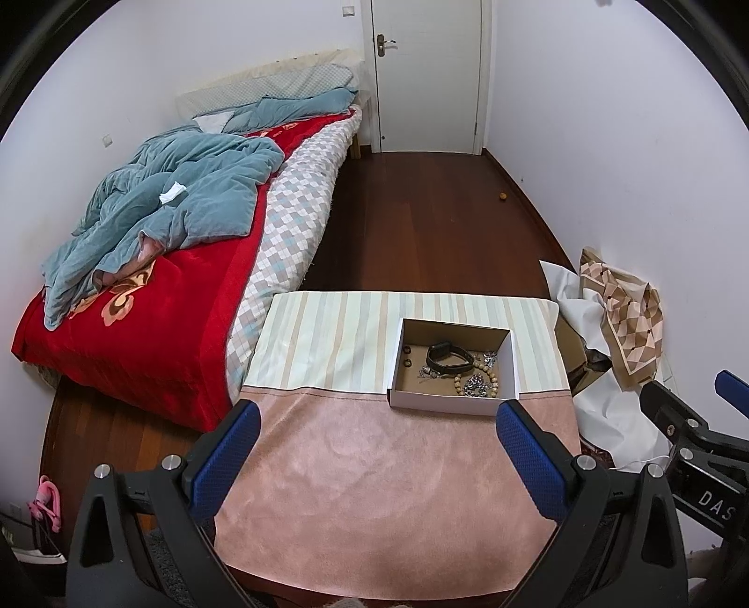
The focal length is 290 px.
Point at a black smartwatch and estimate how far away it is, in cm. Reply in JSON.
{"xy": [443, 349], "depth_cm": 45.3}
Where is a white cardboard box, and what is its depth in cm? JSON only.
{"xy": [425, 336], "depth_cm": 46.5}
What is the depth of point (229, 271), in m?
0.55
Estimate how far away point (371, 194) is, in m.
1.67
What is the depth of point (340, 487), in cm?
35.3
